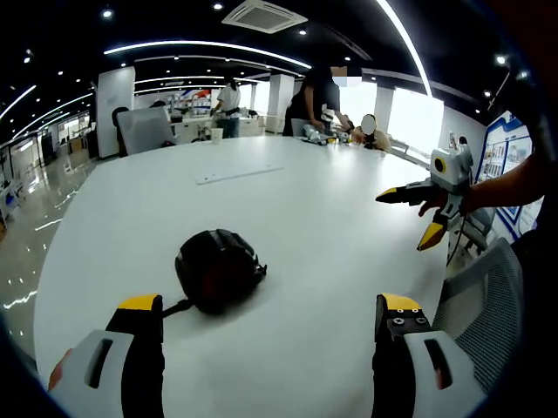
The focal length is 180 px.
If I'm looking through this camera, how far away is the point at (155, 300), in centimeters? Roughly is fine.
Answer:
8 centimeters
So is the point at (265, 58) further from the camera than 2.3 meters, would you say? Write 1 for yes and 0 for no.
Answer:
1
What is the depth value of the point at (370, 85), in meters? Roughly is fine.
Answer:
4.20 meters
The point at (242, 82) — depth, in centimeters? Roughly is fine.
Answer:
533 centimeters
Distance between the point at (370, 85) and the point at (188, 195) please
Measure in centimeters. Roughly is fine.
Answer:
638 centimeters
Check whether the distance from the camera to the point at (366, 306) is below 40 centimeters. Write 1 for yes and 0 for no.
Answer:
1
